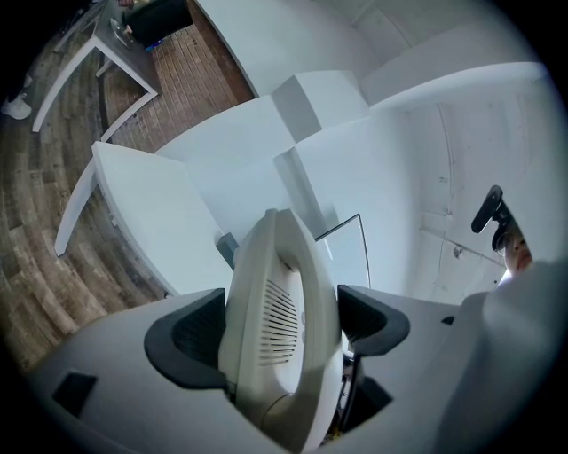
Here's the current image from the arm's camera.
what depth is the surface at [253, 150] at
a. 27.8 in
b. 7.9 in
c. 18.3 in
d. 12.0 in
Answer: c. 18.3 in
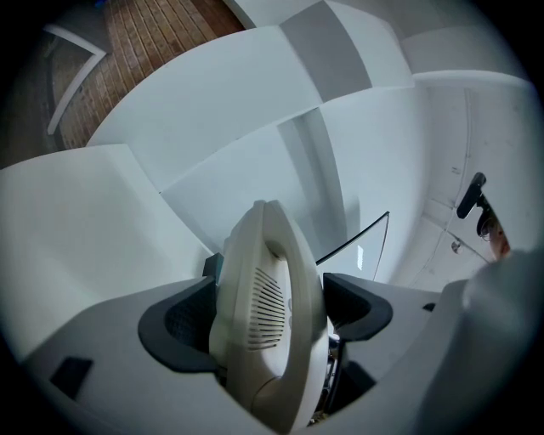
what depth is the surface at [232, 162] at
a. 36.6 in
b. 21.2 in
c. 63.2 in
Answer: b. 21.2 in
